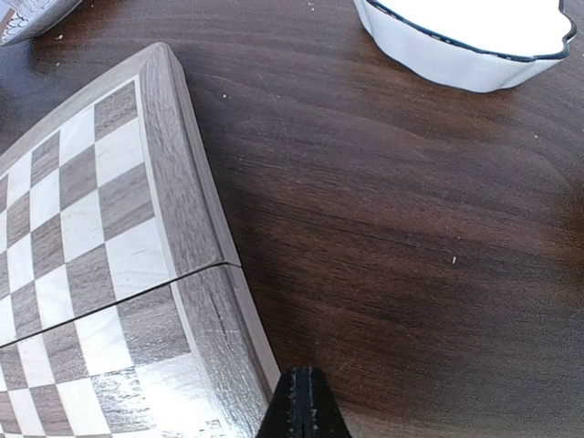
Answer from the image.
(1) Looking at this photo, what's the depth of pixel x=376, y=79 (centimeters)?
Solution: Maybe 16 cm.
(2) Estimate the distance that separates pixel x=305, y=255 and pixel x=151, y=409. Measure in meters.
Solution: Just about 0.10 m.
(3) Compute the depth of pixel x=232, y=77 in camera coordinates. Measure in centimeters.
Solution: About 17 cm.
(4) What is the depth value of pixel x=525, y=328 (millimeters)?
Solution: Its depth is about 113 mm.
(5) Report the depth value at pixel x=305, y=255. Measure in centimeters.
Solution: Its depth is about 14 cm.
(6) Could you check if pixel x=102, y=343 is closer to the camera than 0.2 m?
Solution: Yes.
